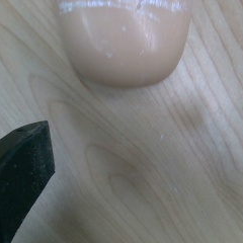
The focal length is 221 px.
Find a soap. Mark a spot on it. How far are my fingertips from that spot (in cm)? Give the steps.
Where the fingertips would meet: at (165, 134), depth ~ 11.2 cm
Soap: at (123, 42), depth ~ 8.6 cm
Forward = object depth - fingertip depth = 8.6 - 11.2 = -2.6 cm
Right of the fingertips ~ -1.8 cm
Down from the fingertips ~ -3.7 cm
Total distance = sqrt(forward**2 + right**2 + down**2) = sqrt((-2.6)**2 + (-1.8)**2 + (-3.7)**2) = 4.9 cm
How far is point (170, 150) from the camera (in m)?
0.126
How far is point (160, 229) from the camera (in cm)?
13.6
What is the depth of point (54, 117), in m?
0.112
